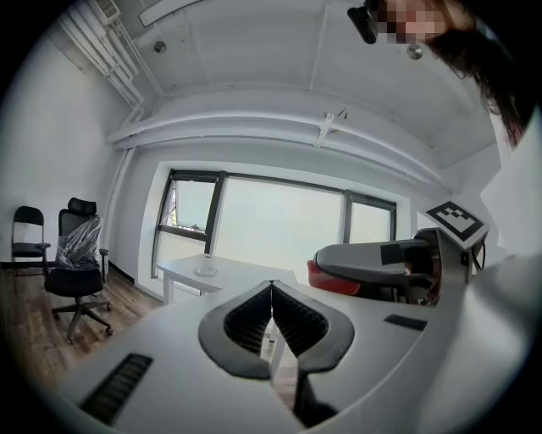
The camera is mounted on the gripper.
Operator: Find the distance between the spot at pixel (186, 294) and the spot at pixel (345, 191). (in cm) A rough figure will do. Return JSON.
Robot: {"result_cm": 255}
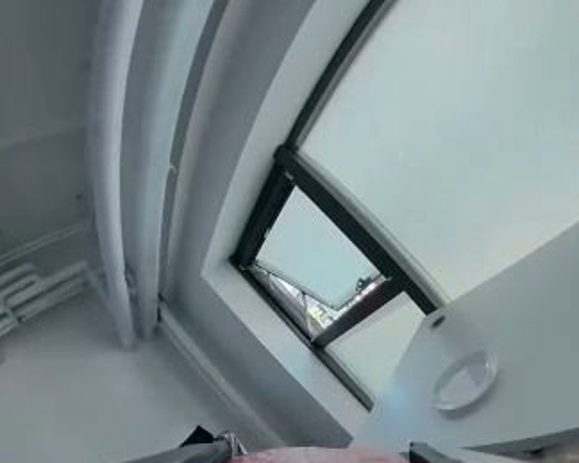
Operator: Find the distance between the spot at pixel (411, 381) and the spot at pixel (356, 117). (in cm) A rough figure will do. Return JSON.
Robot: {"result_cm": 110}
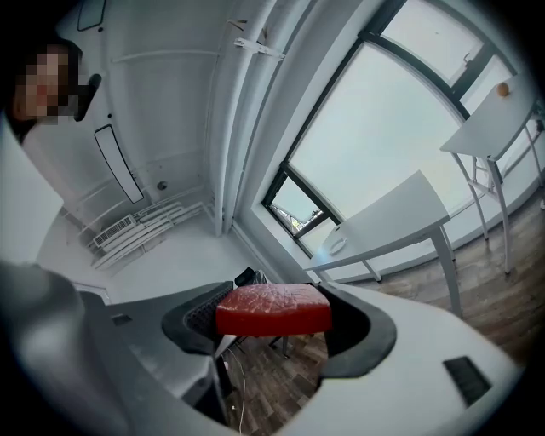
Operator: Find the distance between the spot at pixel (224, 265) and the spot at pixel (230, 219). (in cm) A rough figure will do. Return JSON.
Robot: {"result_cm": 103}
